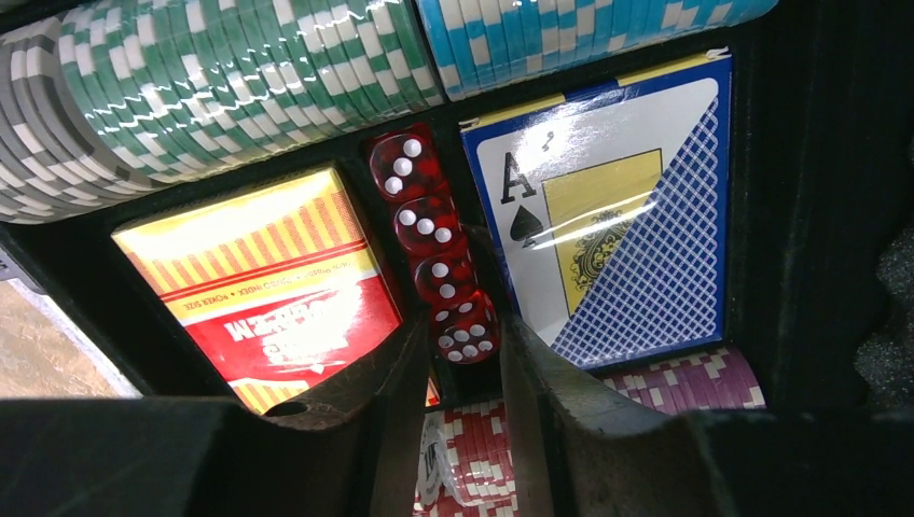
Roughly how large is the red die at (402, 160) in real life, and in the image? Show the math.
Actual span ≈ 1.7 cm
Opposite edges: (395, 135), (414, 198)
Apparent span = sqrt((414 - 395)^2 + (198 - 135)^2) = 66 px
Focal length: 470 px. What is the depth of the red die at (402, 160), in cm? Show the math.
Distance from the camera = focal length * actual span / apparent span = 470 * 1.7 / 66 = 12.1 cm
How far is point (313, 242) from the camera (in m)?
0.128
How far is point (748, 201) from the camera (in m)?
0.127
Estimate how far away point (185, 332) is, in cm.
14.4
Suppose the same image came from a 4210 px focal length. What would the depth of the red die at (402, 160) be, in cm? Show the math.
Distance from the camera = focal length * actual span / apparent span = 4210 * 1.7 / 66 = 108.4 cm
